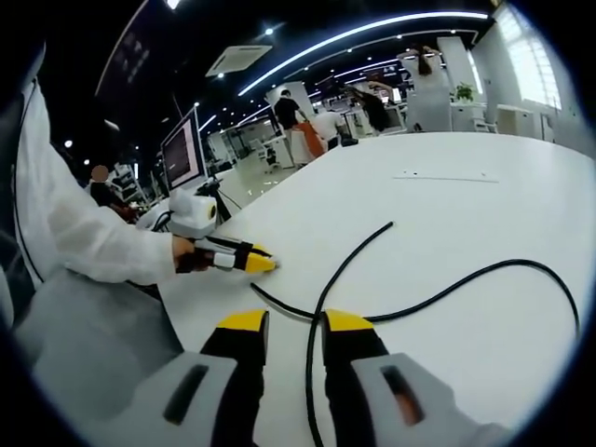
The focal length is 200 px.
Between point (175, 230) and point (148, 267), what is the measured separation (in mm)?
79

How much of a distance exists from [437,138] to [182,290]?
105.9 cm

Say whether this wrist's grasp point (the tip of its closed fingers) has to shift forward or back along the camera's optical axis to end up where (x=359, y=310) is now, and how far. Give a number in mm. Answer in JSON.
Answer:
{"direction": "forward", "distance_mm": 76}

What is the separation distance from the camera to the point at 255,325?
87mm

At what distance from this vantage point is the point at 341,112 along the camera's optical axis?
3021 millimetres

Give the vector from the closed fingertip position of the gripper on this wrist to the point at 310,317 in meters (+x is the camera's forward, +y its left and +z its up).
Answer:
(0.089, -0.011, -0.049)

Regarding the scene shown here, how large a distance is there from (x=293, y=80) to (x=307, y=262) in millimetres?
6612

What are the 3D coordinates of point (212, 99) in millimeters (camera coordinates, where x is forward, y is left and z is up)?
(4039, 2249, 3279)

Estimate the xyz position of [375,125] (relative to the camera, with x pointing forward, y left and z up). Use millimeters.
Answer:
(1983, -917, 1167)

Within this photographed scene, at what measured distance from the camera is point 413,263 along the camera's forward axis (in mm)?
225

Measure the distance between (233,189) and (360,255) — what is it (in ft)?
6.485

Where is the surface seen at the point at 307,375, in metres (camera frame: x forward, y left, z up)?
(0.150, -0.009, -0.150)

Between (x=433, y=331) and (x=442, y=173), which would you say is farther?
(x=442, y=173)

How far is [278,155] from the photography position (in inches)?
165.08

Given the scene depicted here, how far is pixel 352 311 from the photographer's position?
0.205 meters

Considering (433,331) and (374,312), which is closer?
(433,331)

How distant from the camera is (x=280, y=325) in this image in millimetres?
222

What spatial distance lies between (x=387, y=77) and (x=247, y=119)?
4150 mm

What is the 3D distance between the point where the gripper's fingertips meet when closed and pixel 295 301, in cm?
13.1

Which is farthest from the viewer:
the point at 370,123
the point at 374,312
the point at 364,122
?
the point at 364,122

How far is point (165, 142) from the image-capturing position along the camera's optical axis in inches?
24.50

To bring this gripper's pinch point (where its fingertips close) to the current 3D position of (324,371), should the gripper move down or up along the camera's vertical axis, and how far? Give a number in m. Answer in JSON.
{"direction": "down", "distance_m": 0.084}

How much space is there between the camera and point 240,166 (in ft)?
16.864

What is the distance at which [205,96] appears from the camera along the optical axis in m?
3.705

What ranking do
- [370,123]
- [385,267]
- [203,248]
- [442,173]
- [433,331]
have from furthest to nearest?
[370,123]
[442,173]
[203,248]
[385,267]
[433,331]

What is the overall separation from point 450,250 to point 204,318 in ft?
1.271
